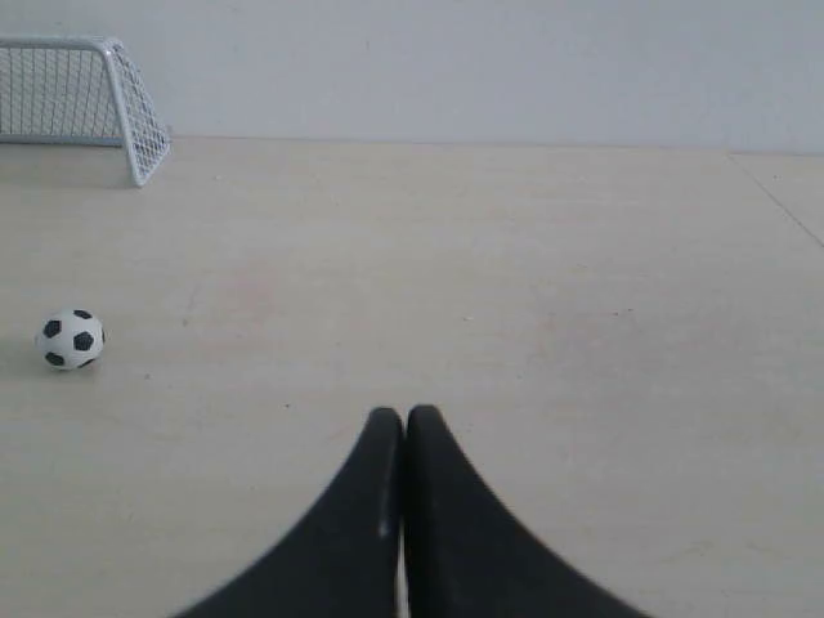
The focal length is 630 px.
Do you have the soccer ball in sight?
=> yes
